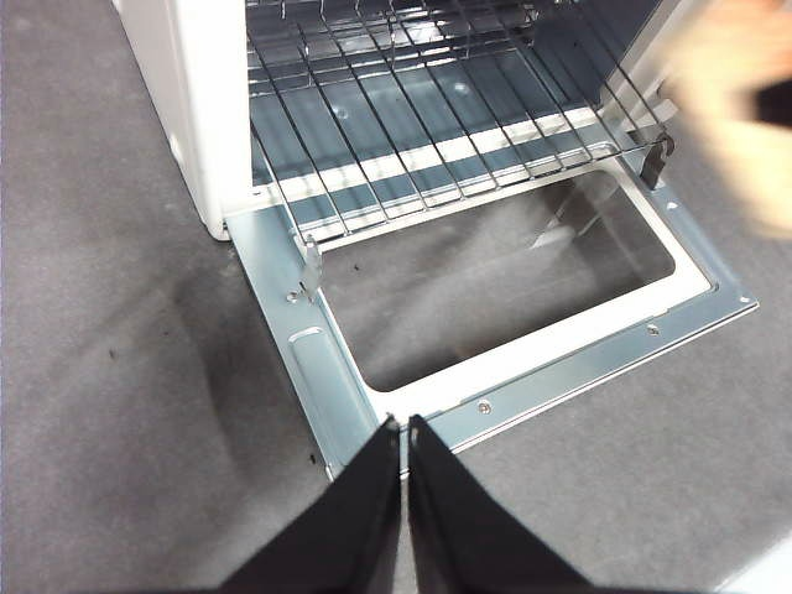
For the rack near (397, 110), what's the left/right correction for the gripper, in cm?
left: 0.6cm
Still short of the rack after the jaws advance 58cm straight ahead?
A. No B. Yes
A. No
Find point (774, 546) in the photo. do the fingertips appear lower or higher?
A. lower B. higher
B. higher
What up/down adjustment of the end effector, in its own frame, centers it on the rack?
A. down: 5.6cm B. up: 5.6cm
B. up: 5.6cm
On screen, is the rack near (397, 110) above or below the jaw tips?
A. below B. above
B. above
